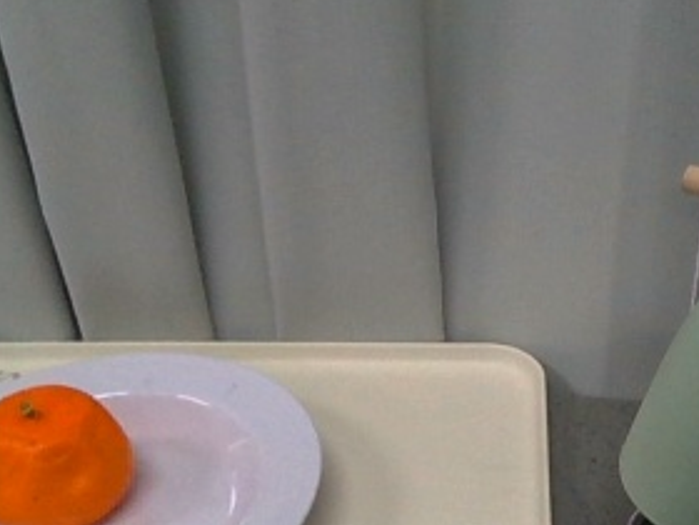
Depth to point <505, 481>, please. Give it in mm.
517 mm.

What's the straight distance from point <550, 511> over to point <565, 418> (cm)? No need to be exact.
8 cm.

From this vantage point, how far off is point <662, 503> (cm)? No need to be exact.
39 cm.

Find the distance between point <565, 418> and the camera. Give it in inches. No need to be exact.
22 in.

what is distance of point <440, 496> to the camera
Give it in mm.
510 mm.

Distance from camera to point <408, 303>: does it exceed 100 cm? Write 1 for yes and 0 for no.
0

